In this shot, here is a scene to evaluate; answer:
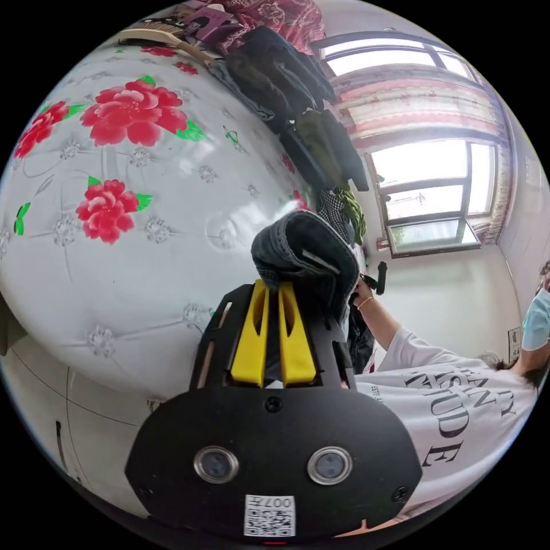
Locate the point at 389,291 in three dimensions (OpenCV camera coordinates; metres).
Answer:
(1.804, 0.198, 2.227)

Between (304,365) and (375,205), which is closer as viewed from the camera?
(304,365)

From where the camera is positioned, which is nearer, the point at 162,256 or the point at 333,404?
the point at 333,404

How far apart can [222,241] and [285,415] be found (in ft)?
0.869

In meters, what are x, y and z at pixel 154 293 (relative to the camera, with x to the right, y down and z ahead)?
(-0.150, 0.017, 0.164)

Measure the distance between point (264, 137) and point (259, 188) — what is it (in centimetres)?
24.6

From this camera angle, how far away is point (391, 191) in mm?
1811

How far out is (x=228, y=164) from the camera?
0.928ft

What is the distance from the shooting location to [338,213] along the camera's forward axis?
670mm

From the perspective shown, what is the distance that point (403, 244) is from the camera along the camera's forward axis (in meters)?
2.197

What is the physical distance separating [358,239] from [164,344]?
85.6 cm

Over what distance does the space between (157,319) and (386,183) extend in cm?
272.4

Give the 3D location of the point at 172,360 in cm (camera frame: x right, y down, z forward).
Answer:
(-13.5, 10.5, 16.6)

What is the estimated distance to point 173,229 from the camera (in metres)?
0.192

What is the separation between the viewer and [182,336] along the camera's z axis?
0.607 ft

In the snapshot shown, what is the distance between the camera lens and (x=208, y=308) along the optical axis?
0.227 metres

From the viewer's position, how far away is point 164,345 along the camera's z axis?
0.162m

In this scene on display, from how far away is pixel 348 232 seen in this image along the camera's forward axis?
0.723 m

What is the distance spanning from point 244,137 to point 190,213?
0.310 metres

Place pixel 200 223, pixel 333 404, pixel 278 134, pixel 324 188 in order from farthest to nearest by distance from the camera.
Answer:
pixel 324 188 > pixel 278 134 > pixel 200 223 > pixel 333 404

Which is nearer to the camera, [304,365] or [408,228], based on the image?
[304,365]

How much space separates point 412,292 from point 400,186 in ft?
5.218

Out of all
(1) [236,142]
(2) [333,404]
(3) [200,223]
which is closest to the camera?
(2) [333,404]
